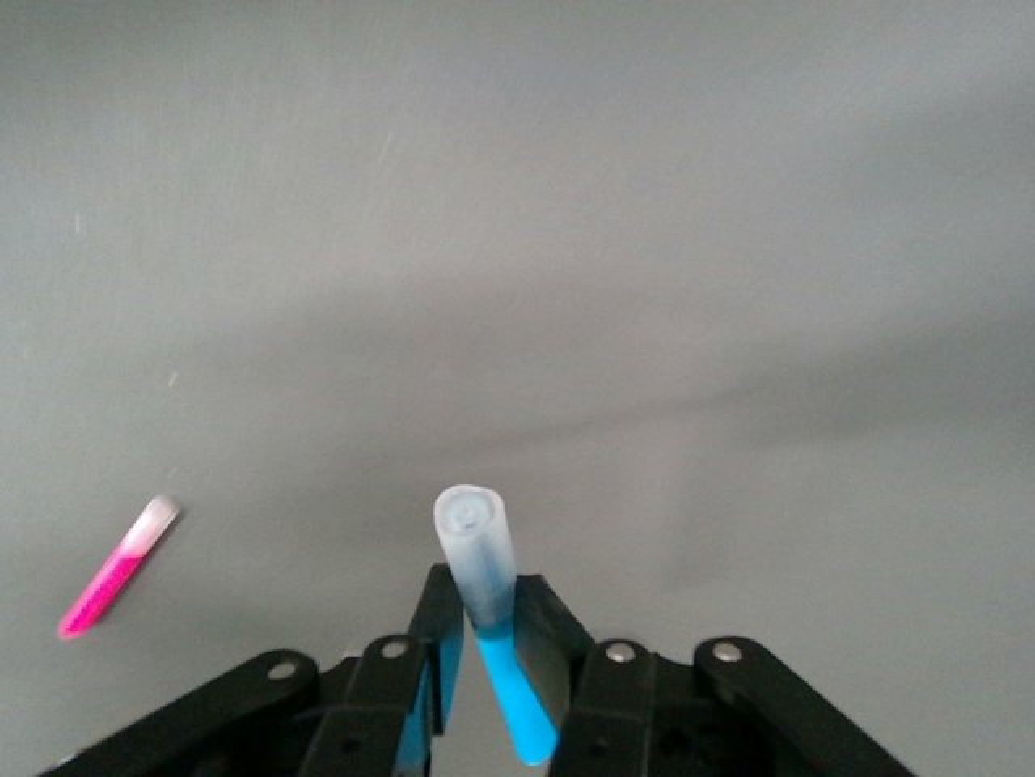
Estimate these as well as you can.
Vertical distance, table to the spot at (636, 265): 0.0 centimetres
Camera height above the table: 26.0 centimetres
